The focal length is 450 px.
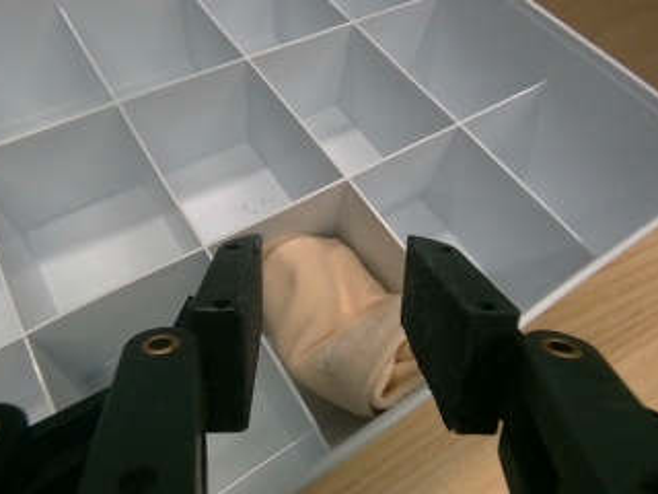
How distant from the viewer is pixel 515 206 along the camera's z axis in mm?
194

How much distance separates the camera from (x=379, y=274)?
186 millimetres

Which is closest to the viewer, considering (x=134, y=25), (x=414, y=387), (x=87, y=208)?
(x=414, y=387)

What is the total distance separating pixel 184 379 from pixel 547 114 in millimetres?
228

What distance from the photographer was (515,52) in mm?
228

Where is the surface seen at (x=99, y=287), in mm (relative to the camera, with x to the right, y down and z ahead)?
(-103, 18, 193)

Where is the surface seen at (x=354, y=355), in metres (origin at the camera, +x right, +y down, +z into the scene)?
(0.007, 0.033, 0.136)

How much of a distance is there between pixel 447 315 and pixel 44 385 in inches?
4.54

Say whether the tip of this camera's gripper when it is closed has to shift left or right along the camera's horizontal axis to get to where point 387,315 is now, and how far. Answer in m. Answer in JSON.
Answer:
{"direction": "right", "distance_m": 0.019}

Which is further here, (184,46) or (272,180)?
(184,46)

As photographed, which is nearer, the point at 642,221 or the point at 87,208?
the point at 642,221

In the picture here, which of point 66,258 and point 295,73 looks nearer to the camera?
point 66,258

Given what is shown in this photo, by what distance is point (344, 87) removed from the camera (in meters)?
0.254

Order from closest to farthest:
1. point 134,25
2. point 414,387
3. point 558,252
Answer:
point 414,387, point 558,252, point 134,25

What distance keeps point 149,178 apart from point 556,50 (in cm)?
19.4

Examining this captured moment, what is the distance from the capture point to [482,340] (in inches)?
2.88

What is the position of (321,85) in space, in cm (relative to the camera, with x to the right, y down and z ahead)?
(-0.4, -9.0, 24.8)

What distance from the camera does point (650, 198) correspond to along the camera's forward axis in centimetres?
19.2

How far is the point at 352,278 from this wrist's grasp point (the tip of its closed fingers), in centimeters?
6.4

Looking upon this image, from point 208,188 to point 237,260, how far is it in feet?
0.489

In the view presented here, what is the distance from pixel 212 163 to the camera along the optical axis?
0.775 ft

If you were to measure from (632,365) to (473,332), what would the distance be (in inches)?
7.54

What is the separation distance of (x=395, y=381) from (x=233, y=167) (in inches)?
5.96

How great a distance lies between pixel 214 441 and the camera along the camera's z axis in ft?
0.562

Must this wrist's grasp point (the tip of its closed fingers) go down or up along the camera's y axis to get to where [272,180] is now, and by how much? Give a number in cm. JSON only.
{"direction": "up", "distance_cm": 4.3}

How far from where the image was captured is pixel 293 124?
19.1 cm

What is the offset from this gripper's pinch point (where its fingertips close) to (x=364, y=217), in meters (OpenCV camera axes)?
(0.013, -0.019, 0.061)
